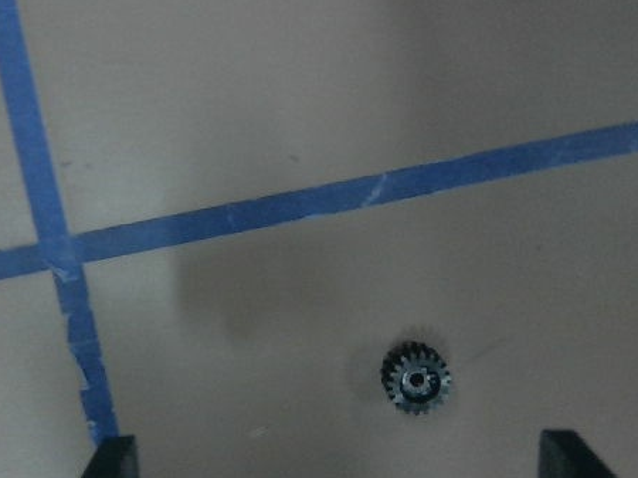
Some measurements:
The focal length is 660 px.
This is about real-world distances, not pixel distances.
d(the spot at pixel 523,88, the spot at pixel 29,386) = 189 mm
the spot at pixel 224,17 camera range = 202 mm
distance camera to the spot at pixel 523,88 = 215 mm
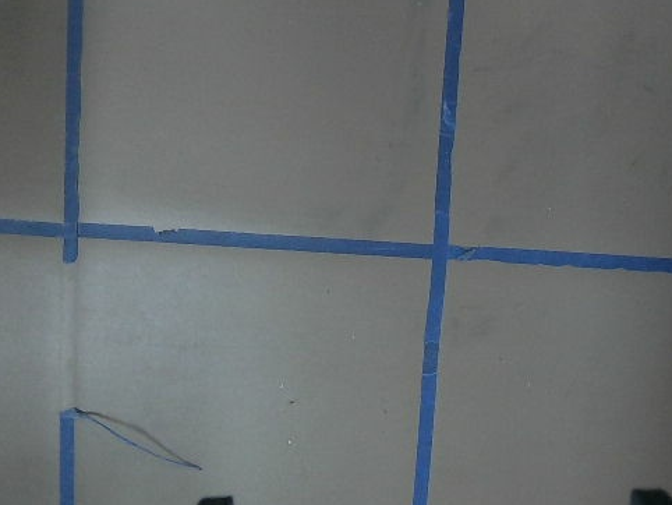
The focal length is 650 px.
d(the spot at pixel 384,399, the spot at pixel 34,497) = 255 mm
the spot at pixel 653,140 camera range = 418 mm
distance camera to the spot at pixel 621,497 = 440 mm
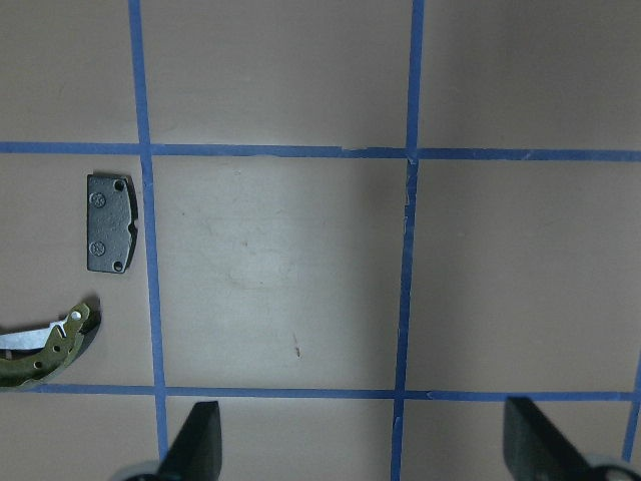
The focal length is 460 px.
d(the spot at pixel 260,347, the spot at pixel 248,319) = 31 mm
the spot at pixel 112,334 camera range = 457 mm
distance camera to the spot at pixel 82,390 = 470 mm
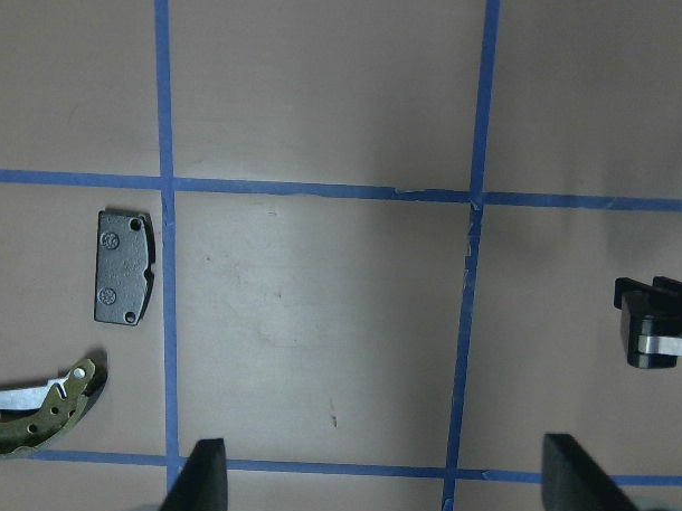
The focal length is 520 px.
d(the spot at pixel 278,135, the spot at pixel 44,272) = 220 mm
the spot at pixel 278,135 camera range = 396 mm
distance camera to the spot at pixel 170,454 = 447 mm
